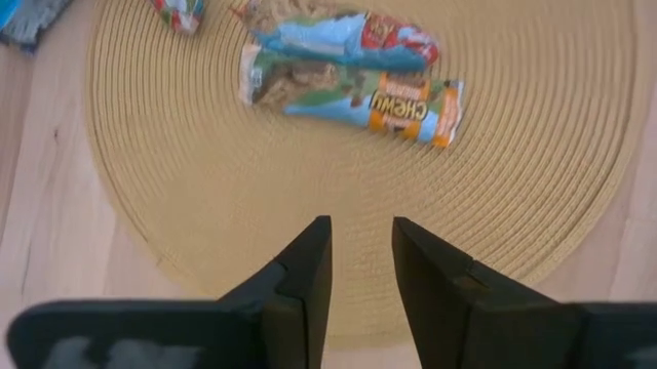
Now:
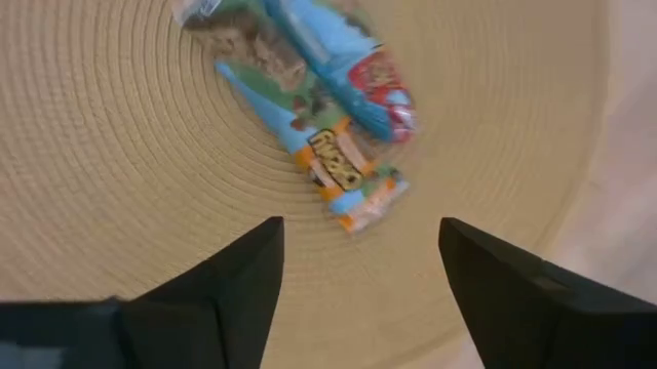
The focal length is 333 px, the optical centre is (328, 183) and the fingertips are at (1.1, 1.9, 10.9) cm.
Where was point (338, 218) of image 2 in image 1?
[433, 143]
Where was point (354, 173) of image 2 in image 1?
[417, 104]
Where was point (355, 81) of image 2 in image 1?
[370, 46]
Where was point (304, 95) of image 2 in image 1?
[346, 81]
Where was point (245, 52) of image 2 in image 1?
[294, 87]
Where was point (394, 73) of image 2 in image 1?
[392, 20]
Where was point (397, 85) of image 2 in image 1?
[399, 25]
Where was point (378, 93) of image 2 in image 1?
[390, 40]
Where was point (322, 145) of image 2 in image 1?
[381, 102]
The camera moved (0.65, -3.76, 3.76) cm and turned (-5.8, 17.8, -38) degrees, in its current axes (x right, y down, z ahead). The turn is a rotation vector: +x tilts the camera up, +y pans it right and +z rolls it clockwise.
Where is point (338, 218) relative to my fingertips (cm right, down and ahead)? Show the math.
Match in image 1: (433, 143)
Lens distortion: small
With the camera's turn undone = (433, 143) rotated by (5.8, -17.8, 38) degrees = (346, 152)
Parallax in y = 152 - 218 = -66 px
Pixels from centre = 152 - 183 = -31 px
Depth = (focal length * move down - pixels from centre * move ahead) / parallax = (333 * (-3.76) - (-31) * 3.76) / (-66) = (-1252.08 - (-116.56)) / (-66) = -1135.52 / (-66) = 17.2 cm
Right of the camera = (x - centre x) * depth / focal length = (338 - 328) * 17.2 / 333 = 0.5 cm
Down from the camera = (y - centre y) * depth / focal length = (218 - 183) * 17.2 / 333 = 1.8 cm
Offset = (right, down, depth) - fingertips = (0.5, 1.8, 17.2) - (1.1, 1.9, 10.9) = (-0.6, -0.1, 6.3) cm
Between the fingers? no
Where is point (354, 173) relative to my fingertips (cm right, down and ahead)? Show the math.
Match in image 1: (417, 104)
Lens distortion: small
With the camera's turn undone = (417, 104) rotated by (5.8, -17.8, 38) degrees = (358, 112)
Parallax in y = 112 - 173 = -61 px
Pixels from centre = 112 - 183 = -71 px
Depth = (focal length * move down - pixels from centre * move ahead) / parallax = (333 * (-3.76) - (-71) * 3.76) / (-61) = (-1252.08 - (-266.96)) / (-61) = -985.12 / (-61) = 16.1 cm
Right of the camera = (x - centre x) * depth / focal length = (354 - 328) * 16.1 / 333 = 1.3 cm
Down from the camera = (y - centre y) * depth / focal length = (173 - 183) * 16.1 / 333 = -0.5 cm
Offset = (right, down, depth) - fingertips = (1.3, -0.5, 16.1) - (1.1, 1.9, 10.9) = (0.2, -2.4, 5.2) cm
Between the fingers? no
